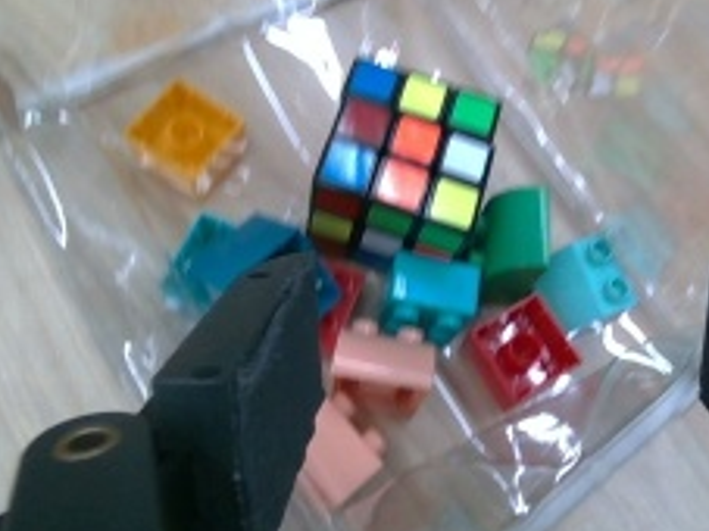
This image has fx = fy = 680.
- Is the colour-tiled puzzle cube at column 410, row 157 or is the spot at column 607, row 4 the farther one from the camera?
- The spot at column 607, row 4.
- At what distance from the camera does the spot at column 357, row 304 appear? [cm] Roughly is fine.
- About 26 cm.
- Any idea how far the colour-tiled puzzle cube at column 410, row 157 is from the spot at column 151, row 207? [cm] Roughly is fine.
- About 11 cm.
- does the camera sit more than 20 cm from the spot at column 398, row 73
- Yes.
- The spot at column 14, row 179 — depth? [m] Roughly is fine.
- About 0.27 m.
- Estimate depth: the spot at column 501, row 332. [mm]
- About 253 mm.
